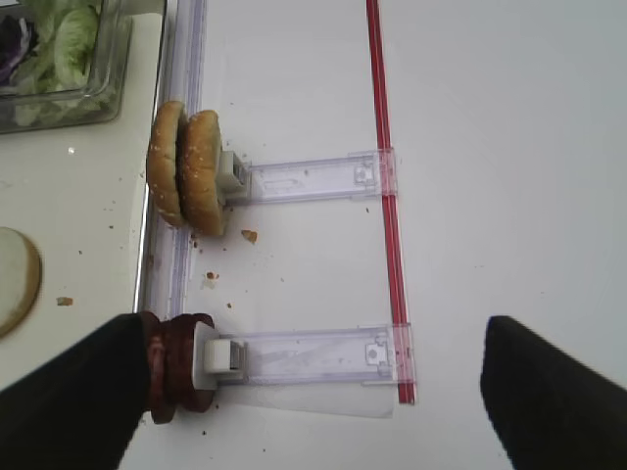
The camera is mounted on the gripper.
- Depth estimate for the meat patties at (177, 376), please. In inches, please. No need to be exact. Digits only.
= 11
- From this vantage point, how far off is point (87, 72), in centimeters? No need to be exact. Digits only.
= 41
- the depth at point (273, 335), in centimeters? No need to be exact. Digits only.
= 34
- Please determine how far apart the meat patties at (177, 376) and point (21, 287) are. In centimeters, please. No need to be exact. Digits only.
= 17
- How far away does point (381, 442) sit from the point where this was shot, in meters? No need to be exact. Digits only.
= 0.31
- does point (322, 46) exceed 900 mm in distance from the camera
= No.
